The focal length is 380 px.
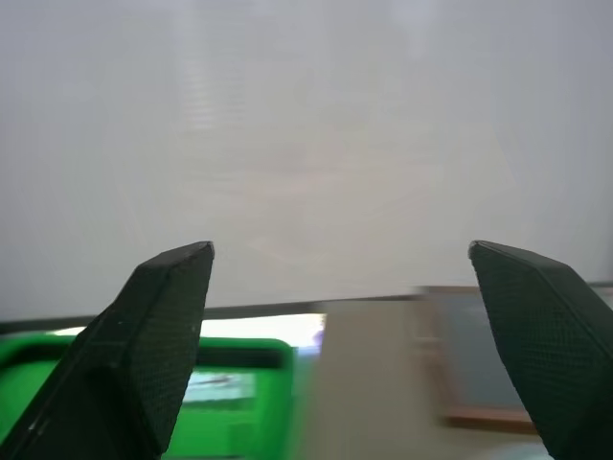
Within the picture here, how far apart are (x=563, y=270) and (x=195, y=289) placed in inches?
3.07

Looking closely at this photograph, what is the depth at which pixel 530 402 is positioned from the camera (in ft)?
0.25

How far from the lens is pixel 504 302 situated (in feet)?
0.28

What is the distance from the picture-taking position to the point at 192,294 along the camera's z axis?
3.33 inches

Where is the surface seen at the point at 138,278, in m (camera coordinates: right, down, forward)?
(-0.033, 0.009, 0.073)

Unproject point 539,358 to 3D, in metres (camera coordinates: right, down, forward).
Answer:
(0.045, 0.025, 0.073)

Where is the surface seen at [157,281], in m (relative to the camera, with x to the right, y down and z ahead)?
(-0.028, 0.009, 0.072)

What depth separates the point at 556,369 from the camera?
68 millimetres

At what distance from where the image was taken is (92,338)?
0.200ft

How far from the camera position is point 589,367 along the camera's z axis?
6.1cm

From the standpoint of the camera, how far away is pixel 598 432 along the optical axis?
6.0 cm

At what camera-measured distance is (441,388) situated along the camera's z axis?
38.6 cm

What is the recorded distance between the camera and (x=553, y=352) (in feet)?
0.23

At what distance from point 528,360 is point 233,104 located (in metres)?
0.55
